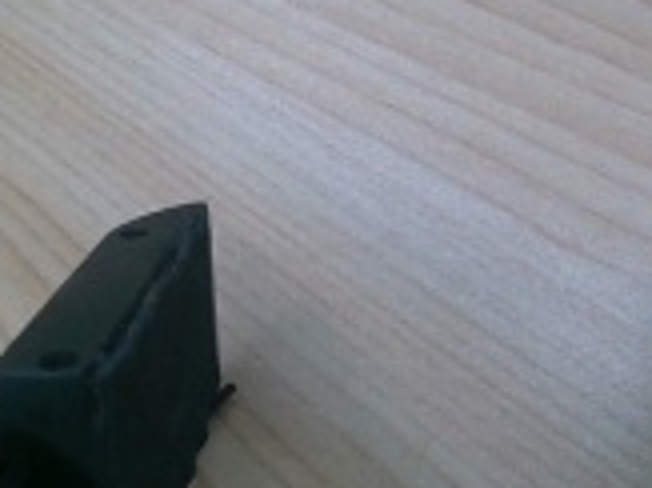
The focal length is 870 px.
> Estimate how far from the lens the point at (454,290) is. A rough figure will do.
around 0.11 meters
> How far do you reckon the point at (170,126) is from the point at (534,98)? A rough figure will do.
around 0.05 meters
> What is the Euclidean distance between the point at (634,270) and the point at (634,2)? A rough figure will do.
around 0.05 meters
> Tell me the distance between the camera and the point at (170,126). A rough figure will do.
around 0.13 meters
